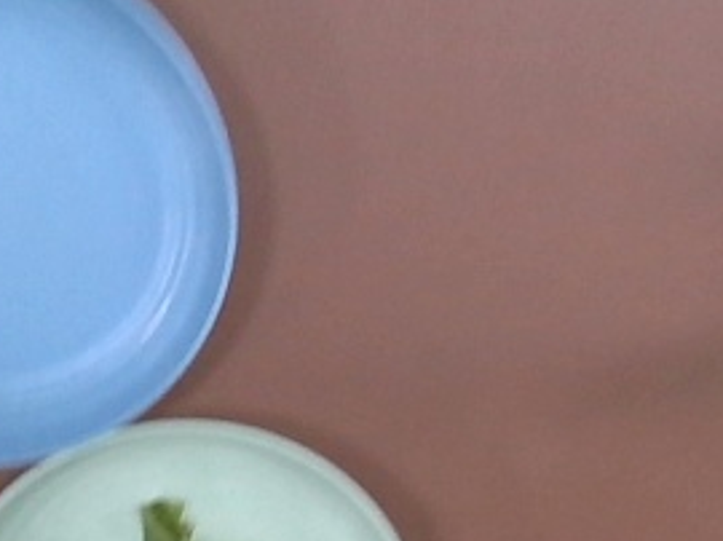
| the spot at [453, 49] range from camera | 413 millimeters. |
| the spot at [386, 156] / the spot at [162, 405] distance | 135 millimeters. |
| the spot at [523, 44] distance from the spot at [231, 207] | 131 millimeters. |
